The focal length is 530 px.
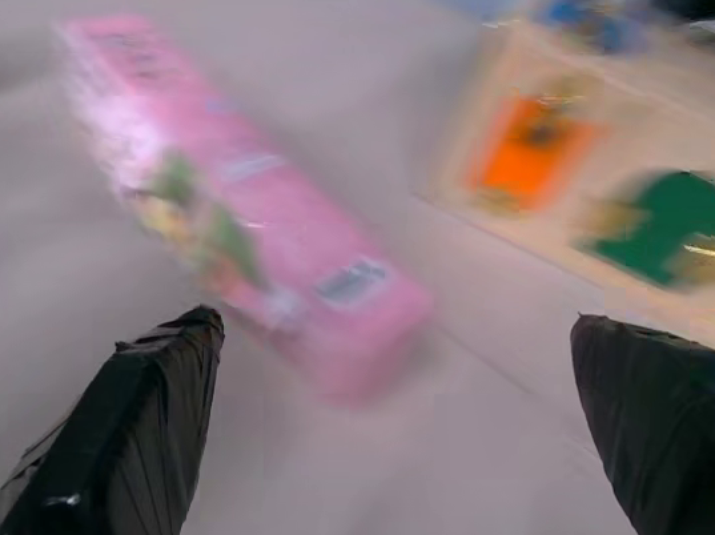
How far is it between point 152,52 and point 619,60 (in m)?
0.243

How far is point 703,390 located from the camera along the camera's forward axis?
2.64 inches

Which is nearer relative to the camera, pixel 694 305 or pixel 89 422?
pixel 89 422

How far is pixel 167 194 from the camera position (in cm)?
24.7

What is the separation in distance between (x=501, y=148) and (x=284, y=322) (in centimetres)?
17.1

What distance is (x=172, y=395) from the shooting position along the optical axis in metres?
0.074

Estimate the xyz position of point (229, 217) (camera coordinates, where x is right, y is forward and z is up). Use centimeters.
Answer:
(-5.6, 23.0, 2.2)

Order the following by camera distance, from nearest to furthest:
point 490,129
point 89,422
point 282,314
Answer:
point 89,422
point 282,314
point 490,129

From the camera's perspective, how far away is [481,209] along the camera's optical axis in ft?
1.114

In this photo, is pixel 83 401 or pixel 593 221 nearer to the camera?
pixel 83 401

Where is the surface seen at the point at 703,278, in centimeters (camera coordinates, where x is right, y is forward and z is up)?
(19.7, 30.3, -0.7)

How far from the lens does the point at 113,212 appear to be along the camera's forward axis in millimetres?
282

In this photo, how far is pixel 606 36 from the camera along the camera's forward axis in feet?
0.925

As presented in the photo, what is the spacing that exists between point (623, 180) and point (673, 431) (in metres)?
0.248

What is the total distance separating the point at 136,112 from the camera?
0.257m

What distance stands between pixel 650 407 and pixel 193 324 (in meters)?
0.074

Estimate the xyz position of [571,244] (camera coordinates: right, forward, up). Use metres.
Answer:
(0.131, 0.327, 0.014)

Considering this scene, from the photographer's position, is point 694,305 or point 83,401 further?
point 694,305

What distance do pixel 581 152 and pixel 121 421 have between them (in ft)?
0.927

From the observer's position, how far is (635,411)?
0.080m

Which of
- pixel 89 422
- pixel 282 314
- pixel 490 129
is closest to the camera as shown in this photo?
pixel 89 422

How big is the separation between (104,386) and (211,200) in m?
0.178

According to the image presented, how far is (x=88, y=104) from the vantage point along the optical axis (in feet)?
0.918
